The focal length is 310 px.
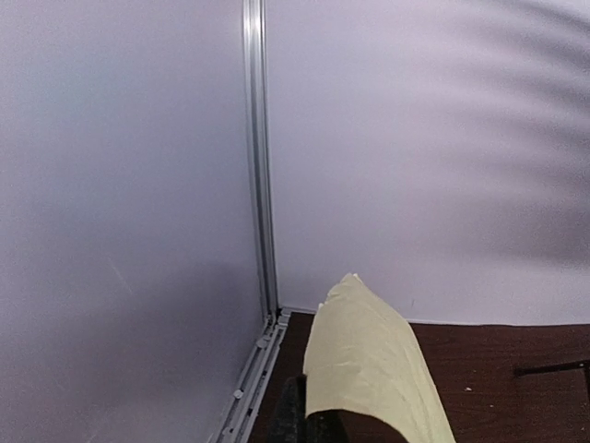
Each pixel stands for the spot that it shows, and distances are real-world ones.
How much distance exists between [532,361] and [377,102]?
1.938 feet

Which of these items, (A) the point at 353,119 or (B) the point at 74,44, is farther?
(A) the point at 353,119

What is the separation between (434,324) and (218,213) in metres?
0.500

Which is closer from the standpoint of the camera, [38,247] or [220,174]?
[38,247]

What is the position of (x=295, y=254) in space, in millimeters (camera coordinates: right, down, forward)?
(-17, 48, 629)

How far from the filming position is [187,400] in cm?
35.7

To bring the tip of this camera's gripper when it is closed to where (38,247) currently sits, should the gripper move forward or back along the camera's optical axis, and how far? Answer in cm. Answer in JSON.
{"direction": "forward", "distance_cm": 5.9}

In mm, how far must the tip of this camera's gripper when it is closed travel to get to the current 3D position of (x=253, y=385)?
470

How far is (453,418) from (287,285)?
427mm

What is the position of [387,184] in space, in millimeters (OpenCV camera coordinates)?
(147, -82, 529)

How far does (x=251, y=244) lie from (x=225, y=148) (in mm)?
208

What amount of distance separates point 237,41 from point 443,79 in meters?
0.334

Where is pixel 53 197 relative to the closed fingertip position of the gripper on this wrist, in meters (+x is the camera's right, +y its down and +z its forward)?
(-0.171, -0.074, 0.069)

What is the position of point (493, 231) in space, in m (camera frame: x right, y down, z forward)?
(0.362, 0.001, 0.517)

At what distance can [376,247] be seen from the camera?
1.918ft

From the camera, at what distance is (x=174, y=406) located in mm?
326

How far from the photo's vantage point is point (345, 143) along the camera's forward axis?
1.691 ft

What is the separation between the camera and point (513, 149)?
1.467 ft

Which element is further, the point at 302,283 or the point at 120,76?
the point at 302,283

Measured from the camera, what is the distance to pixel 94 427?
0.626ft

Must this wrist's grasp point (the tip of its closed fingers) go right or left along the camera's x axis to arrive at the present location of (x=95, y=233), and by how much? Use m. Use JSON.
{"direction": "left", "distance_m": 0.166}

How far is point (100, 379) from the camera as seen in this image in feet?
0.685

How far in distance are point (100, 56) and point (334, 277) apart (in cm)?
55.4

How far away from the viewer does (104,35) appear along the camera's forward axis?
0.572ft

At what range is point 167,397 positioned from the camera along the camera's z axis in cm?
31.1

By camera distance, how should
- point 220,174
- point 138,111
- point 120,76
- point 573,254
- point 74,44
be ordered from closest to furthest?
point 74,44
point 120,76
point 138,111
point 220,174
point 573,254

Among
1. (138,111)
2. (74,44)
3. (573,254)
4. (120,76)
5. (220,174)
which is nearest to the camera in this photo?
(74,44)
